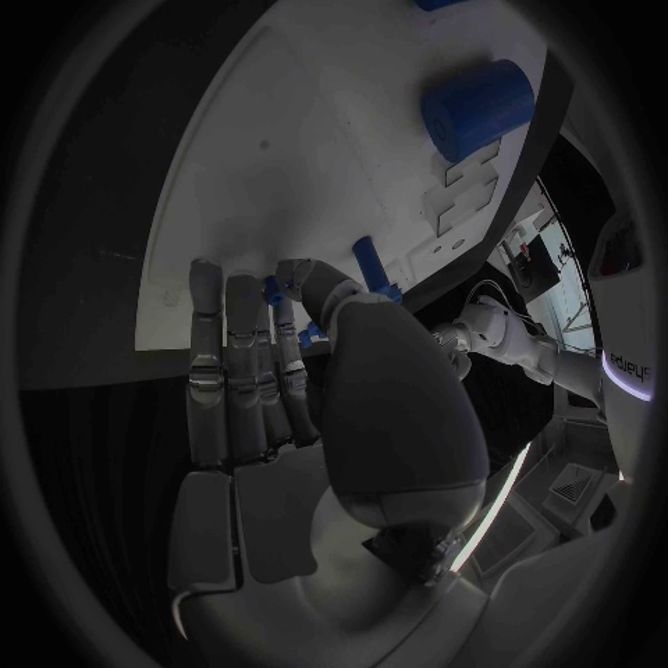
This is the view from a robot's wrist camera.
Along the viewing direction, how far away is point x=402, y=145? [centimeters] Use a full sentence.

Seen from the camera, point x=402, y=145 lies at a depth of 8.3 centimeters.

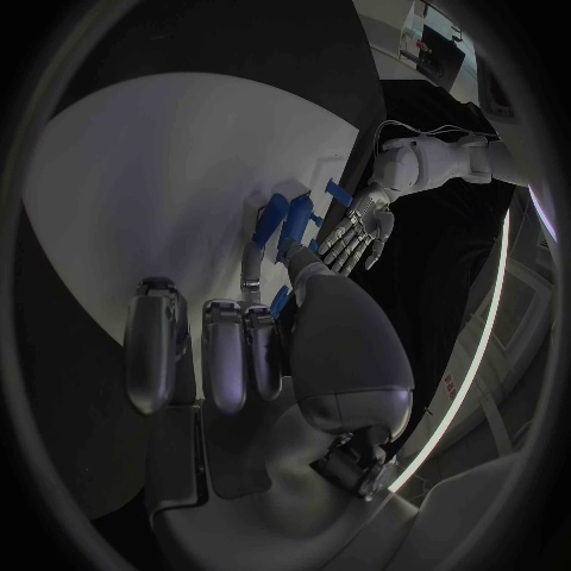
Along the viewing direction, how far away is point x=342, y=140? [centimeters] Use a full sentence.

Seen from the camera, point x=342, y=140 lies at a depth of 20.9 centimeters.

